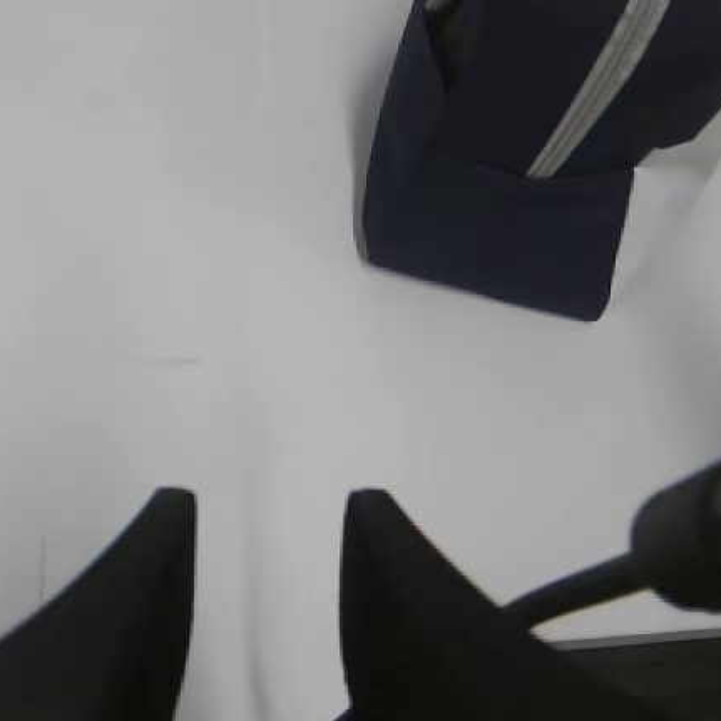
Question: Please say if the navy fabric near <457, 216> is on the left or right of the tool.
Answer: right

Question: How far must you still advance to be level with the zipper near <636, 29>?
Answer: about 27.7 centimetres

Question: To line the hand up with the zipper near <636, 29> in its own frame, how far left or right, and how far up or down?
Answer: right by 15.2 centimetres, up by 8.3 centimetres

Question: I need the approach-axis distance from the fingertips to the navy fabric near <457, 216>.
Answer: about 35.3 centimetres

